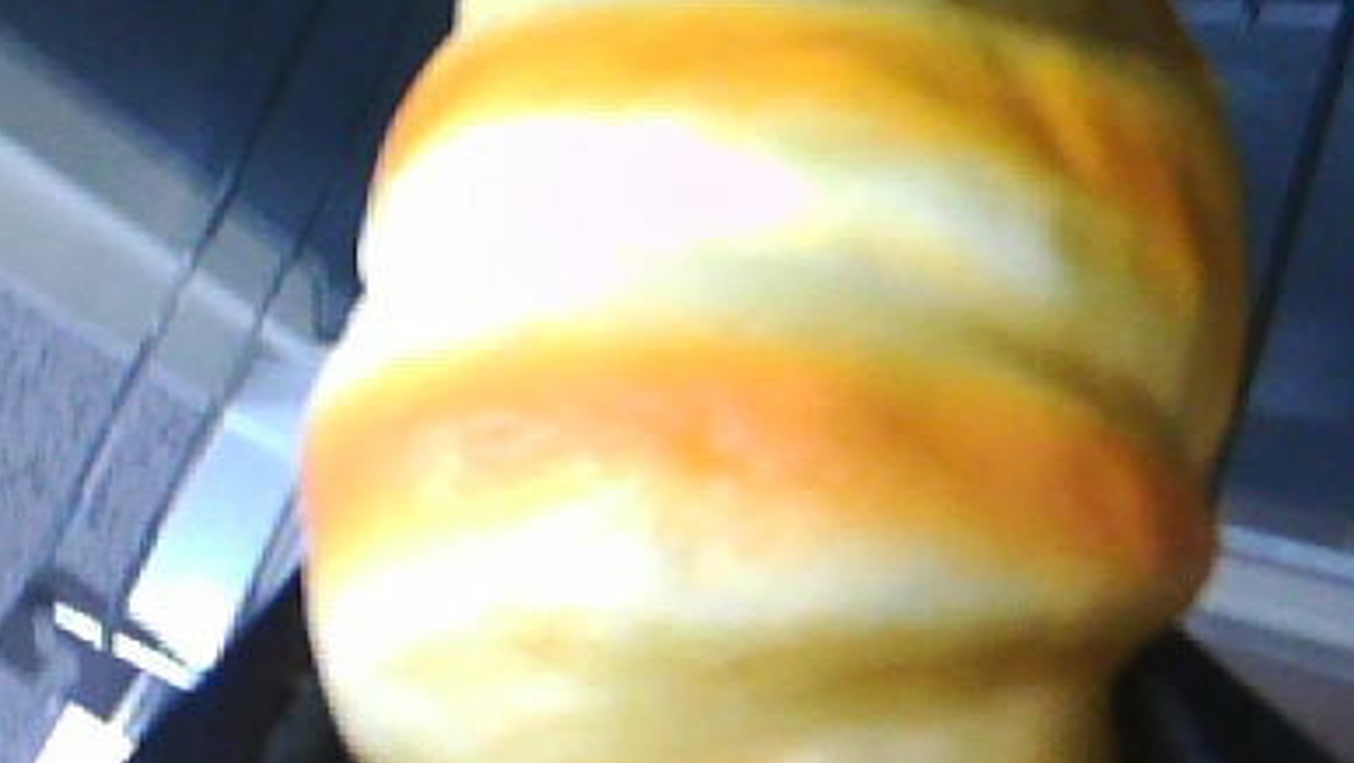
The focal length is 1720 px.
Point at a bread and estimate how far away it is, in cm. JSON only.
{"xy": [778, 348], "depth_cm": 8.9}
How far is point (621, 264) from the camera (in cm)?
9.4
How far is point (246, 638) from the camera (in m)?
0.099
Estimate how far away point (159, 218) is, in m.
0.258
